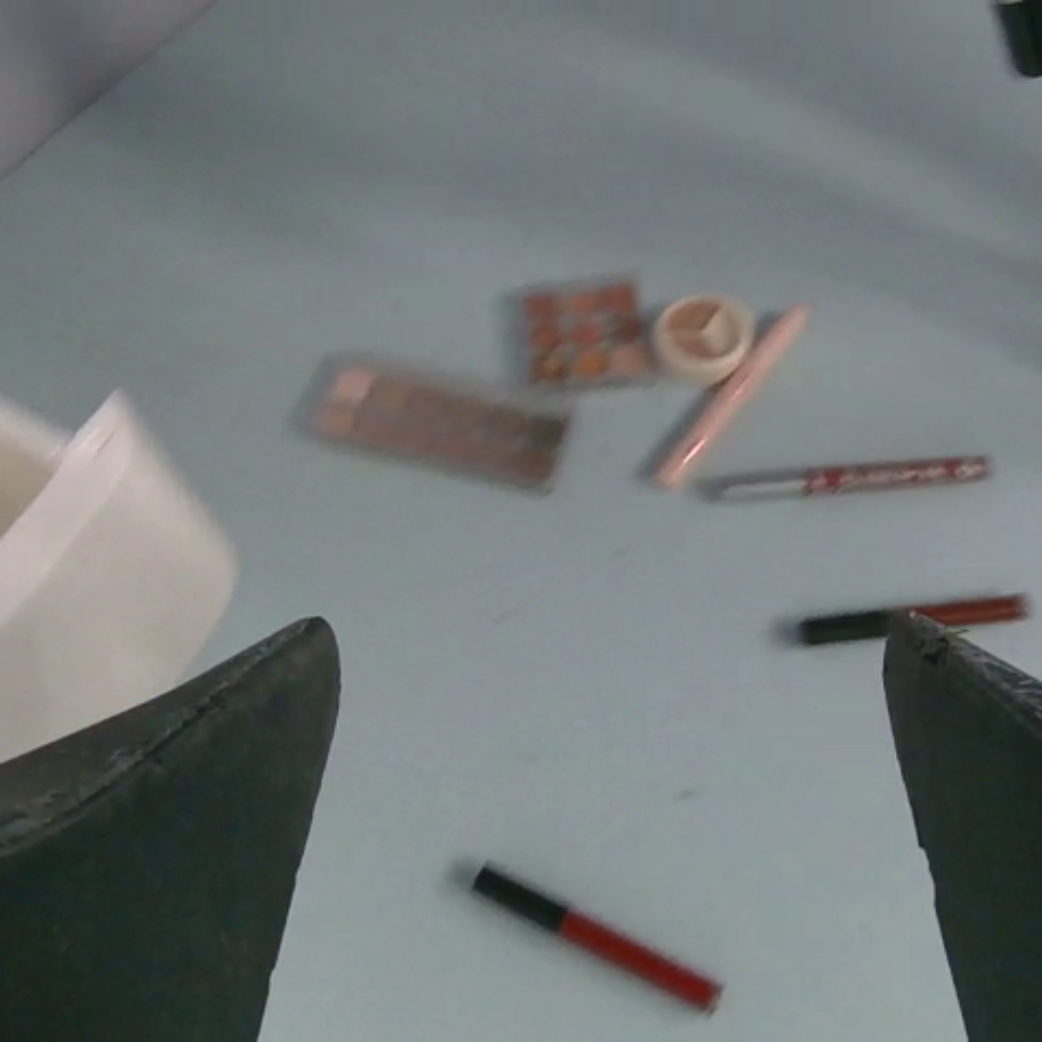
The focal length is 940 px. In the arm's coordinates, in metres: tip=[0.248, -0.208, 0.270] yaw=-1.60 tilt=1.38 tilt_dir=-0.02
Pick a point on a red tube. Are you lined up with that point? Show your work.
Red tube: pixel (595, 938)
Spot straight below the gripper: (624, 877)
Offset right in the picture ≈ -0.011 m
Offset up in the picture ≈ -0.023 m
Picture right, in the arm's axes = (cos(yaw), sin(yaw)) = (cos(-1.60), sin(-1.60)) = (-0.029, -1.000)
Picture up, in the arm's axes = (-sin(yaw), cos(yaw)) = (1.000, -0.029)
Move = offset right × picture right + offset up × picture up = -0.011 × (-0.029, -1.000) + (-0.023) × (1.000, -0.029) = (-0.023, 0.012) m
Target = tip + move = (0.248, -0.208) + (-0.023, 0.012) = (0.225, -0.196) m
Distance to move = √((-0.023)² + 0.012²) = 0.026 m
Lined up (within 0.02 m)? 0.026 ≥ 0.02, so no
